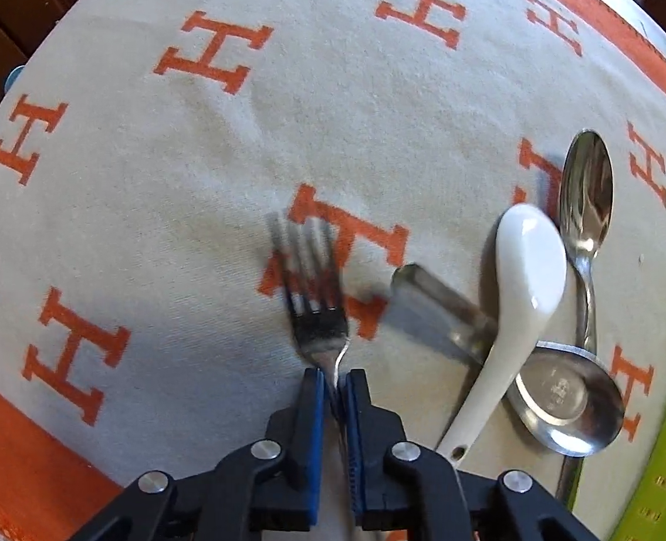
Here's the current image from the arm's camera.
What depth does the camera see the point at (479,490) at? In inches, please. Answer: The depth is 2.5 inches.
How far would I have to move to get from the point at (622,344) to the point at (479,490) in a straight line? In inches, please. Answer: Best guess: 5.5 inches.
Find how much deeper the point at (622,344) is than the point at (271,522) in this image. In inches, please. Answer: 3.0 inches.
